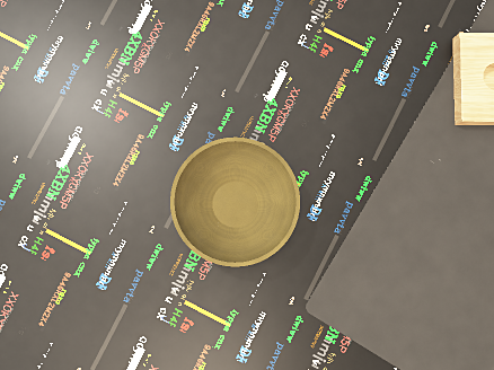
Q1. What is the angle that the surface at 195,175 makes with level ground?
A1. ~46 degrees

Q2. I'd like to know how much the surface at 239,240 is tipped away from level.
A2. ~36 degrees

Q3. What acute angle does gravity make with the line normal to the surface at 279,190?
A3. ~43 degrees

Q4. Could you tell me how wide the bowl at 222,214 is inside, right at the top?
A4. ~119 millimetres

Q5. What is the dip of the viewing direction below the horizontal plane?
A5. ~81 degrees

